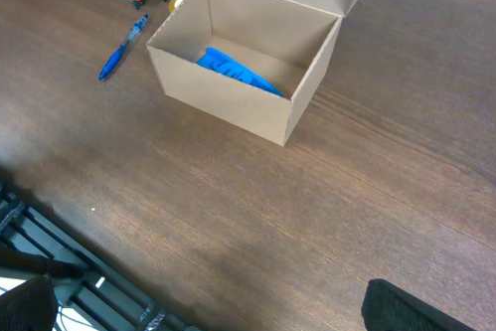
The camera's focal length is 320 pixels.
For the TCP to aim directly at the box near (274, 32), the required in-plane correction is 8.6 cm to the right and 6.5 cm up.
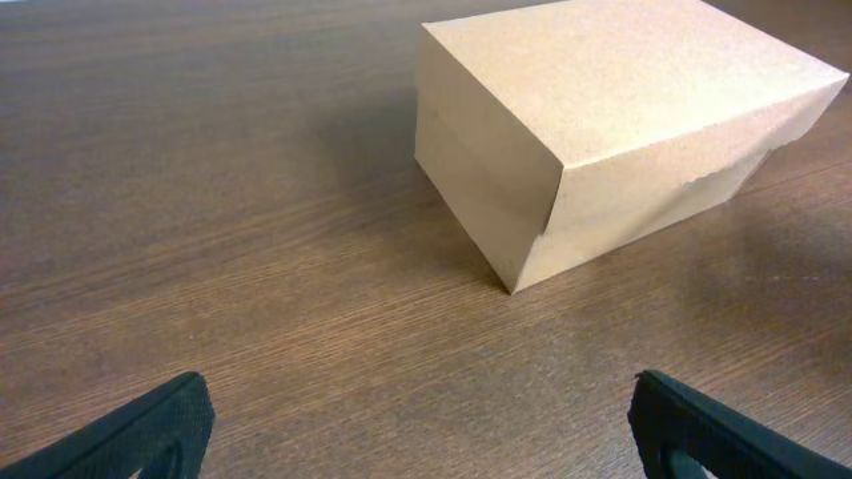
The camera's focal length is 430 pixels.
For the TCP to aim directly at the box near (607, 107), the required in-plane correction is 8.6 cm to the right and 3.9 cm up.
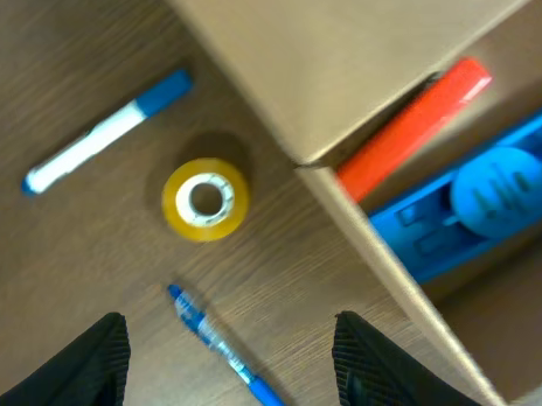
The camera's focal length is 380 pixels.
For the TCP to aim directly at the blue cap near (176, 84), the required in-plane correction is 3.8 cm to the left and 2.9 cm up.
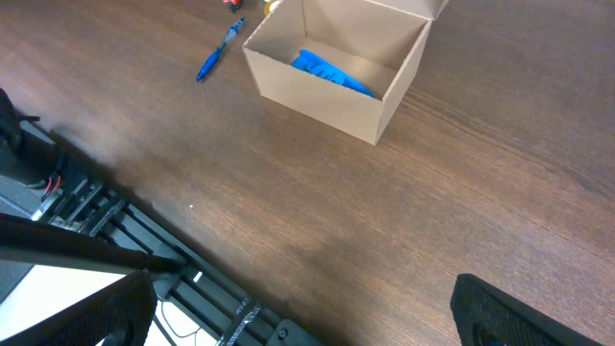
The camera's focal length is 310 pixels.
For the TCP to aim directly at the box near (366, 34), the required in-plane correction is 8.6 cm to the right and 6.6 cm up.
